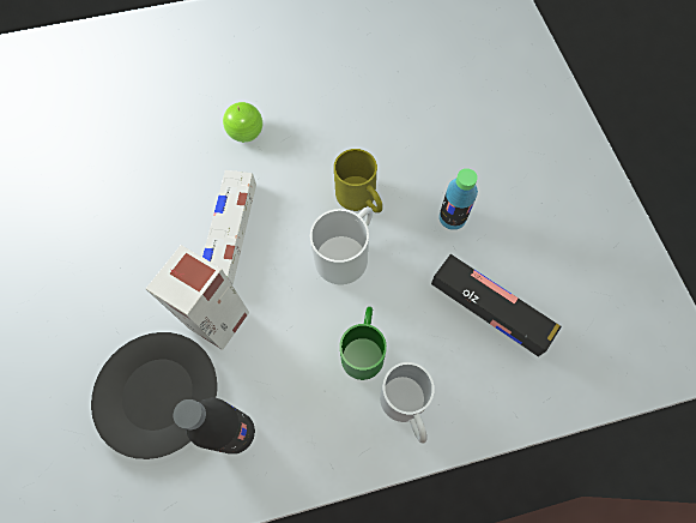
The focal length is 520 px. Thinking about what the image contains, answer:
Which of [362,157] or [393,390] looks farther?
[362,157]

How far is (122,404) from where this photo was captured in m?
0.785

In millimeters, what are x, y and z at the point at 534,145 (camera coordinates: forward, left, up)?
(957, -343, 212)

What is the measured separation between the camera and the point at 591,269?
33.90 inches

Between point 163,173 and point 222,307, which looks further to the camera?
point 163,173

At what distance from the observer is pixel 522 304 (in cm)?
79.9

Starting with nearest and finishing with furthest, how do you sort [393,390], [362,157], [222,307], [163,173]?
1. [222,307]
2. [393,390]
3. [362,157]
4. [163,173]

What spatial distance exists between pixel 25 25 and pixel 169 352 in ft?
6.704

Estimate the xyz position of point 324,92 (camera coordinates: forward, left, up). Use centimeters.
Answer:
(101.0, 4.6, 32.3)

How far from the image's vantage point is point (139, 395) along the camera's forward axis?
790 mm

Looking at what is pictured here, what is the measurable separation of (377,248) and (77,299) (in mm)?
495

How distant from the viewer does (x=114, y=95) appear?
39.97 inches

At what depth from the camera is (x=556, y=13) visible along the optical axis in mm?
2167

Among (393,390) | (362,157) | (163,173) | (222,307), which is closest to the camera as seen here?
(222,307)

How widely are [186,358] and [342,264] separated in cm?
27.9

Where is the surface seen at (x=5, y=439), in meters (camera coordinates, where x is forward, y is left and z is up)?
(0.773, 0.499, -0.259)

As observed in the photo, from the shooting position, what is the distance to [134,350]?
2.652ft

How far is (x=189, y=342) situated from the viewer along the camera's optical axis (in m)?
0.809

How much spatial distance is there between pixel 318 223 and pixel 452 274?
224mm

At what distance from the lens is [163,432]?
30.18 inches

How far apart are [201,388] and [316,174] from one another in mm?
410

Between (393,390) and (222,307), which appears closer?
(222,307)

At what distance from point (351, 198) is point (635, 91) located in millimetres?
1674
